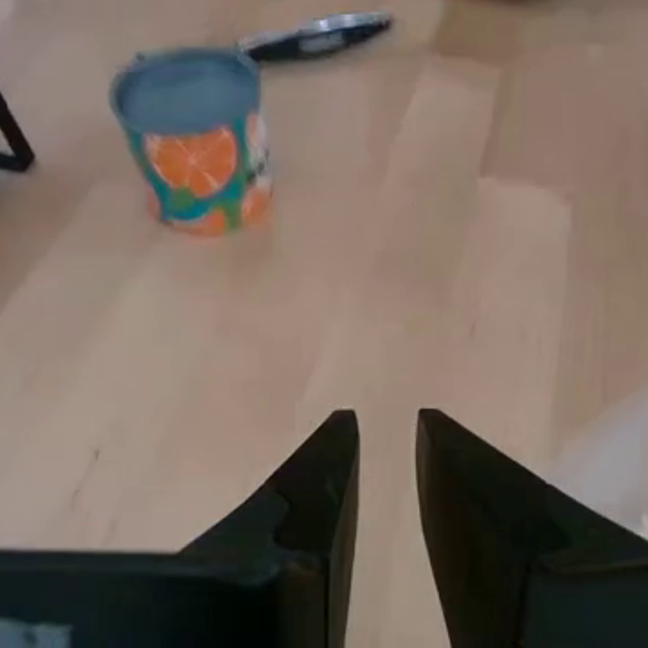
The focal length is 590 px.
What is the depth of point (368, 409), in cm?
22.5
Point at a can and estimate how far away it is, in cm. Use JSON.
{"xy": [186, 90], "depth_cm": 26.1}
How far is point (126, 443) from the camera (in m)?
0.218
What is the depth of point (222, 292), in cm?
25.8
